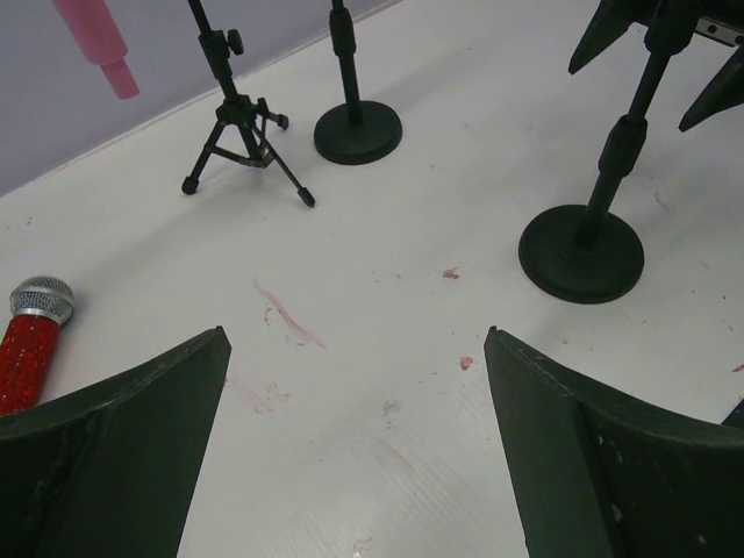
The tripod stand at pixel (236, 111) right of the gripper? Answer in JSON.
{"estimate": false}
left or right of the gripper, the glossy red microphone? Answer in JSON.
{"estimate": "left"}
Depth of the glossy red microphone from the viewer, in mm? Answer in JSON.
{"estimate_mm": 416}
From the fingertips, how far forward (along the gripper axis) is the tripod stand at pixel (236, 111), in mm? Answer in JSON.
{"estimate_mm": 357}
